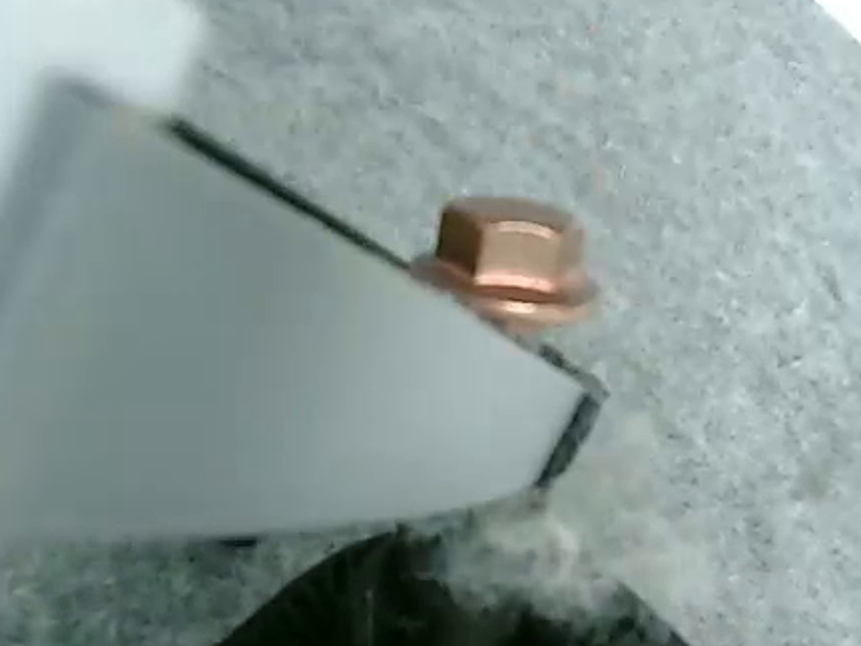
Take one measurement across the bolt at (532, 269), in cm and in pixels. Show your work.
Actual span ≈ 1.7 cm
Edge pixels: (440, 219), (591, 301)
Apparent span = sqrt((591 - 440)^2 + (301 - 219)^2) = 172 px
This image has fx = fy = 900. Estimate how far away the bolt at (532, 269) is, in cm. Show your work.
Depth = focal length * actual span / apparent span = 900 * 1.7 / 172 = 8.9 cm
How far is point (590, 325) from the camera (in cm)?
25.5
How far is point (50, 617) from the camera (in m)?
0.161
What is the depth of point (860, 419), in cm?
28.1
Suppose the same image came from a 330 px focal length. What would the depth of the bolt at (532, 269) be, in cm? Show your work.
Depth = focal length * actual span / apparent span = 330 * 1.7 / 172 = 3.3 cm
